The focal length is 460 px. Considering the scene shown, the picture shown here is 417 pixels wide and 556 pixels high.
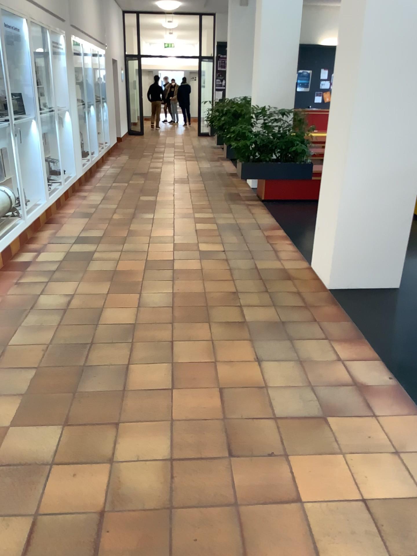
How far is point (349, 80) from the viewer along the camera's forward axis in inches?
125

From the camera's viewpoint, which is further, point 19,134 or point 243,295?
point 19,134

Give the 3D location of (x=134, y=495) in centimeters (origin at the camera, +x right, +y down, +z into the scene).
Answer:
(-29, 87, 180)

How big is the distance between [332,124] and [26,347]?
2.64 meters

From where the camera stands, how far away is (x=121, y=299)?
345cm

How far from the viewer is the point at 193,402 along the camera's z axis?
2357 millimetres

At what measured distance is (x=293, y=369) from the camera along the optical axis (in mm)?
2648

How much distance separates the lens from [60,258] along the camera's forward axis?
167 inches

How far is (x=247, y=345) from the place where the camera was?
9.47 feet

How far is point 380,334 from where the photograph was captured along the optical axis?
10.0 feet

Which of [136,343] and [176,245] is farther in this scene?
[176,245]

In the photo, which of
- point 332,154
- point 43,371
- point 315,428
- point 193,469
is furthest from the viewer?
point 332,154

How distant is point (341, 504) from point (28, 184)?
415 centimetres

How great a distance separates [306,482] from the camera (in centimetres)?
188

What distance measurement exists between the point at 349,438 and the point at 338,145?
214 cm

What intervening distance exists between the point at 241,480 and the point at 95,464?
61 centimetres

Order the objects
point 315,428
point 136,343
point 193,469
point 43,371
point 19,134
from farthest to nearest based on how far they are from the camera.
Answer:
point 19,134, point 136,343, point 43,371, point 315,428, point 193,469

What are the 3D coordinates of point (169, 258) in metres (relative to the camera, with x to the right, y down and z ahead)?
(-0.35, -0.12, 4.24)

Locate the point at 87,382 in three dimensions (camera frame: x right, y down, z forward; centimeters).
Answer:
(-65, 60, 249)

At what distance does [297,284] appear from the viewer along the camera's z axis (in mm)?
3803

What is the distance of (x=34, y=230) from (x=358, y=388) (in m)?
3.72

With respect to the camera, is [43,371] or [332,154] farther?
[332,154]

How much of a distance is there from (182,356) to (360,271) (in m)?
1.75
